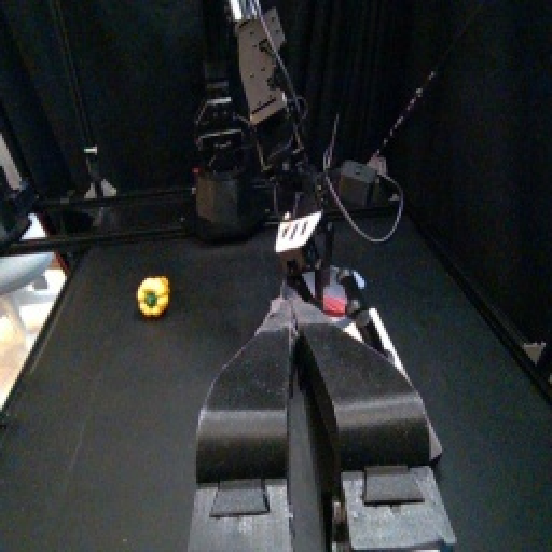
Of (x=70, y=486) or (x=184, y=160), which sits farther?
(x=184, y=160)

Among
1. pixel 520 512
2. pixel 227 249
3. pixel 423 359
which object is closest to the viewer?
pixel 520 512

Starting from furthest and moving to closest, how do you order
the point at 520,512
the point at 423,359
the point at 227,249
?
the point at 227,249
the point at 423,359
the point at 520,512

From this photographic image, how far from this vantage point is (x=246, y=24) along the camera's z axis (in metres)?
0.46

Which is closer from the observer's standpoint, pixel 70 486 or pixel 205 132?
pixel 70 486

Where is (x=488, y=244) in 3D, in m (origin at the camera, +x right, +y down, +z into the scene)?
(0.453, -0.048, 0.723)

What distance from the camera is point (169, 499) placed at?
14.74 inches

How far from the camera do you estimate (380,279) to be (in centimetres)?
65.5

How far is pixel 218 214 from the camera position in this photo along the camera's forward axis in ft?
2.15

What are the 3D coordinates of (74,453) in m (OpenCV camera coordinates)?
(-0.251, 0.166, 0.413)

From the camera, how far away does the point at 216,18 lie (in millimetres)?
596

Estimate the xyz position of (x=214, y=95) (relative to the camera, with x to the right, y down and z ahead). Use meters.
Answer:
(-0.118, -0.250, 0.631)

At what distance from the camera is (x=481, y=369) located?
0.49 m

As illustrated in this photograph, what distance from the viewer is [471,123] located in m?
0.73

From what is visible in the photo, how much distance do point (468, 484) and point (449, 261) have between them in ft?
1.24

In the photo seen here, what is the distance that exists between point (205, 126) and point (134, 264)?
26.4 centimetres

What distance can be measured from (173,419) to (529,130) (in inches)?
27.99

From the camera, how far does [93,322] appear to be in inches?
22.86

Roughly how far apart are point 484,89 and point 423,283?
0.34 meters

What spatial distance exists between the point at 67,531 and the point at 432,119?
3.054ft

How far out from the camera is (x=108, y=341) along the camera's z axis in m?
0.55

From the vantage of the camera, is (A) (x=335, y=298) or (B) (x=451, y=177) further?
(B) (x=451, y=177)

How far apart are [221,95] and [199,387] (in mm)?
399
